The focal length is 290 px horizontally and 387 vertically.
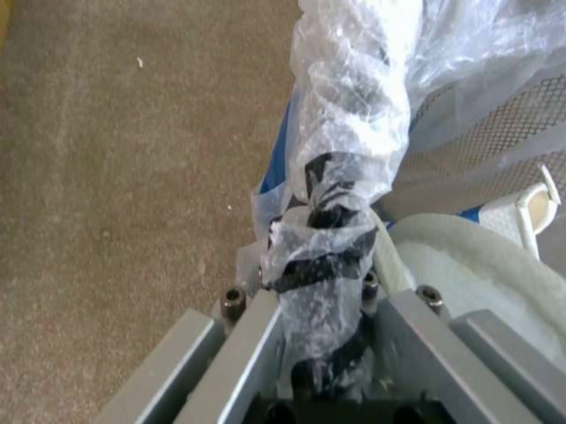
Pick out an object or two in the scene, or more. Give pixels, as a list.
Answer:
- bag [347,147]

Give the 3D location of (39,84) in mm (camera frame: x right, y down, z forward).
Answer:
(-332, -133, 390)

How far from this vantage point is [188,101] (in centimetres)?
44.4

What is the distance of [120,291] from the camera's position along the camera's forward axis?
1.058 feet

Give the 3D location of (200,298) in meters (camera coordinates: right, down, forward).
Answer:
(-0.097, 0.077, 0.343)

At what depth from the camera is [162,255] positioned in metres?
0.349

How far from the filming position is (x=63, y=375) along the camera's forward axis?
0.923ft

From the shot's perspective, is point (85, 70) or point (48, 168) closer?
point (48, 168)

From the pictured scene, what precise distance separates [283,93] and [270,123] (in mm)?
62

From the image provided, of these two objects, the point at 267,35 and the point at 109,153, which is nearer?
the point at 109,153

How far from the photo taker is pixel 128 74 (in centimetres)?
43.4

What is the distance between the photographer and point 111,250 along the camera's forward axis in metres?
0.336

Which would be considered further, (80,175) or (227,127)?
(227,127)

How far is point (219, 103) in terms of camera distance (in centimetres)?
45.7

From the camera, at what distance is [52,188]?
344mm

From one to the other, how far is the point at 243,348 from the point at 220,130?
0.392 m

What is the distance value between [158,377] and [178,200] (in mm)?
332

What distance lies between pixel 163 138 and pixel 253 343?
0.384 metres
